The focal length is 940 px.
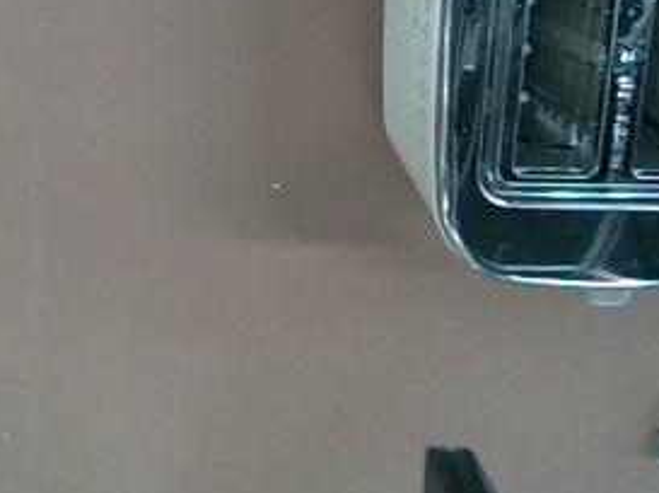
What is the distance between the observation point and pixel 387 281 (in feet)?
2.035

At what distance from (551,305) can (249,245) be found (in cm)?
20.1

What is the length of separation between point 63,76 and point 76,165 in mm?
57

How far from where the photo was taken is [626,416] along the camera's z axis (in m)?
0.674

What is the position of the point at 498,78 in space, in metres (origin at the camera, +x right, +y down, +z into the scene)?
(0.070, -0.071, 0.396)

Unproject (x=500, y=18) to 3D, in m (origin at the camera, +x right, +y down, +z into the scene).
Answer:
(0.070, -0.094, 0.385)

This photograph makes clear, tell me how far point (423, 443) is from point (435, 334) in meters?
0.082

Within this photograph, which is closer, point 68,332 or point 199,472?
point 68,332

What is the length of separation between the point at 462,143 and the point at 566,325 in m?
0.273

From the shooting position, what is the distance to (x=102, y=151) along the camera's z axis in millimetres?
569

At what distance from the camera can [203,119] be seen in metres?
0.568

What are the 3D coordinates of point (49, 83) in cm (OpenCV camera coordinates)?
(-17.1, -9.9, 54.9)

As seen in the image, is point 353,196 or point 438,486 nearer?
point 438,486

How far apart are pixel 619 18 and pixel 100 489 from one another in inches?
18.42

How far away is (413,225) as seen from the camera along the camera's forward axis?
608mm

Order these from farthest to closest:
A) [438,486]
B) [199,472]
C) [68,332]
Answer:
[199,472] > [68,332] > [438,486]

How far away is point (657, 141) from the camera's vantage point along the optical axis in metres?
0.446

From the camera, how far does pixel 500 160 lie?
1.342 ft

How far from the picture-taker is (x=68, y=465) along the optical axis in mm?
650

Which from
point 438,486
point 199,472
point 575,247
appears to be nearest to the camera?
point 438,486

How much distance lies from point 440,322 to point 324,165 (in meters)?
0.133

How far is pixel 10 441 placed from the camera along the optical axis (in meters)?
0.639

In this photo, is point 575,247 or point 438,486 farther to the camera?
point 575,247
